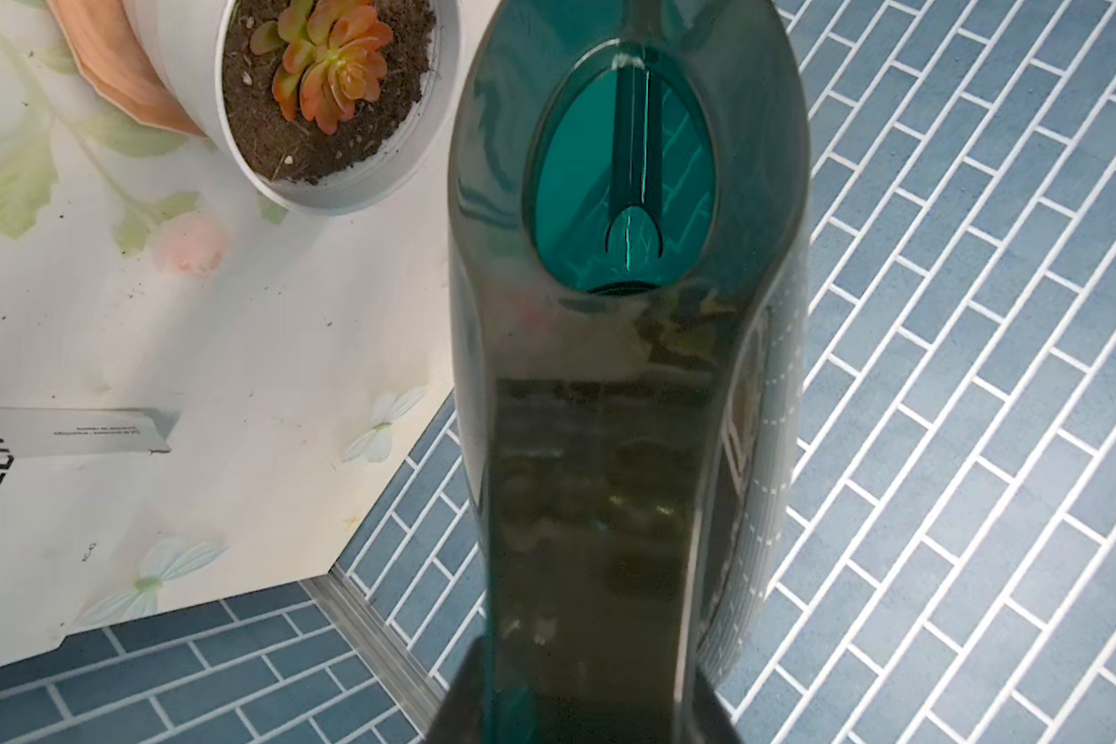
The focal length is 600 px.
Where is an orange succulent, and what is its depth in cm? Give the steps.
Position in the image: (333, 29)
Opposite edges: (276, 75), (383, 23)
Size in pixels = sqrt((383 - 276)^2 + (75 - 23)^2) = 119 px
Real size: about 5.3 cm
Depth = focal length * real size / size in pixels = 600 * 5.3 / 119 = 26.7 cm
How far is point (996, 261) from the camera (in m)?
0.63
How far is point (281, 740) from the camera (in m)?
0.56
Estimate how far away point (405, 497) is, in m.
0.77
